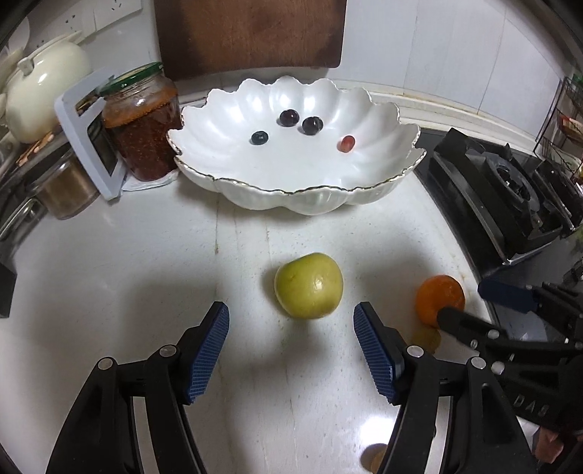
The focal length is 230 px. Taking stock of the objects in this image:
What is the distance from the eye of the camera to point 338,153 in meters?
0.282

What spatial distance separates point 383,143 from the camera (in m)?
0.270

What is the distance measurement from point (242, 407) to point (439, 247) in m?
0.235

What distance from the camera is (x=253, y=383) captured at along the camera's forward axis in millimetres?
142

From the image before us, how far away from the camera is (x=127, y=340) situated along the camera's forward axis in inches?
5.97

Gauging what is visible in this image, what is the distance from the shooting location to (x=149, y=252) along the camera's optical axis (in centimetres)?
20.5

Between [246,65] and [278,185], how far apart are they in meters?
0.206

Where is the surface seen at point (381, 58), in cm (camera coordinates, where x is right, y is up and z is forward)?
(15.8, 31.8, 29.9)

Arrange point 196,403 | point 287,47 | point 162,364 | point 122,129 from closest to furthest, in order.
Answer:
point 162,364
point 196,403
point 122,129
point 287,47

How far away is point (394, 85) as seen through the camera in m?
0.348

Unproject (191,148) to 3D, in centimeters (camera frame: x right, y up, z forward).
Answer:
(-10.9, 9.7, 22.6)

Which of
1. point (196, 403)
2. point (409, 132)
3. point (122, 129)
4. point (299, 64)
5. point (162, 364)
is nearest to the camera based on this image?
point (162, 364)

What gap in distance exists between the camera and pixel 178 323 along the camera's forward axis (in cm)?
16.5

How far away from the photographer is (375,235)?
21.9 cm

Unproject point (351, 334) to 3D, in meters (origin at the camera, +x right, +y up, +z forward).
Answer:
(0.046, -0.075, 0.164)

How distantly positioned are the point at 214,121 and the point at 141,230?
17.0cm

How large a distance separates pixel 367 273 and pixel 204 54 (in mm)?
354

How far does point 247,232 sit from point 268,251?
0.030m

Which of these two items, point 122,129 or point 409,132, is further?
point 409,132

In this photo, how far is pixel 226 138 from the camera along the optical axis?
0.935 ft

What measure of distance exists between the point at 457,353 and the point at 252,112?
388 millimetres

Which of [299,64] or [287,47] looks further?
[299,64]

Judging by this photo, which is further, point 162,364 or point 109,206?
point 109,206
